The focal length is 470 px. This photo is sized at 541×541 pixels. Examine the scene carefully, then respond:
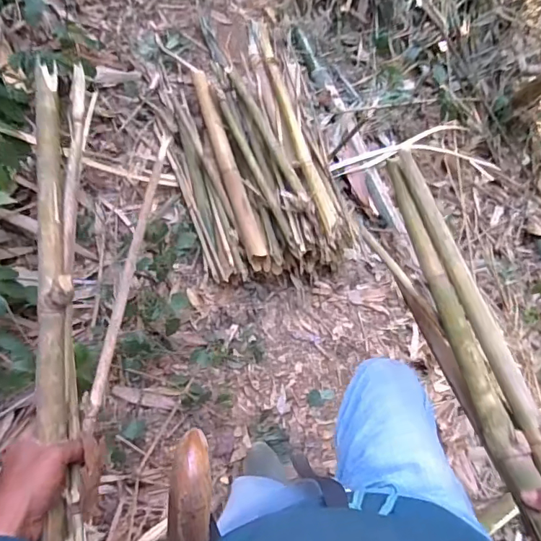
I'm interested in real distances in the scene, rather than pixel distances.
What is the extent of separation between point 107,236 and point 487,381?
3.437 feet

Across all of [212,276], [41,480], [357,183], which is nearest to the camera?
[41,480]

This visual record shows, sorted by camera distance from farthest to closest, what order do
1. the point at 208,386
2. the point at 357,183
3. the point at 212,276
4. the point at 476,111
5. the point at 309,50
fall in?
the point at 476,111
the point at 309,50
the point at 357,183
the point at 212,276
the point at 208,386

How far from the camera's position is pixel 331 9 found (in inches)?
76.50

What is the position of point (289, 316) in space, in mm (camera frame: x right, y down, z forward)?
(58, 138, 1419)

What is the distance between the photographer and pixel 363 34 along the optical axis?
203.7cm

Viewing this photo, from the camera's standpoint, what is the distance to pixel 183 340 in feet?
4.157

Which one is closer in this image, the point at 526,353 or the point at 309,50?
the point at 526,353

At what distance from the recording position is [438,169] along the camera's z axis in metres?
1.984

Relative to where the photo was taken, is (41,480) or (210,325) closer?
(41,480)

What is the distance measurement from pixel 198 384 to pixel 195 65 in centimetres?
110.3

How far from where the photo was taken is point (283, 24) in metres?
1.849

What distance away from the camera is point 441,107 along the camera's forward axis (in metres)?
2.163

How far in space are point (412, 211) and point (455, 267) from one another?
0.423 ft

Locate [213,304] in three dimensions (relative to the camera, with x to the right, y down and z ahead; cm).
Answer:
(-16.6, 9.7, 136.1)

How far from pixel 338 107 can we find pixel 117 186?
87.1 cm

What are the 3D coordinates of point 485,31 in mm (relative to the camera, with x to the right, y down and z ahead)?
(1067, -1185, 2327)

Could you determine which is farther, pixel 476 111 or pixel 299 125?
pixel 476 111

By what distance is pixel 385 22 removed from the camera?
6.768 ft

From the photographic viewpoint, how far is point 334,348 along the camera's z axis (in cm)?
139.3

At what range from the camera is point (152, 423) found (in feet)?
3.811

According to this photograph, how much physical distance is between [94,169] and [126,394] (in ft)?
2.165

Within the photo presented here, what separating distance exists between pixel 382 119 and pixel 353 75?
9.60 inches
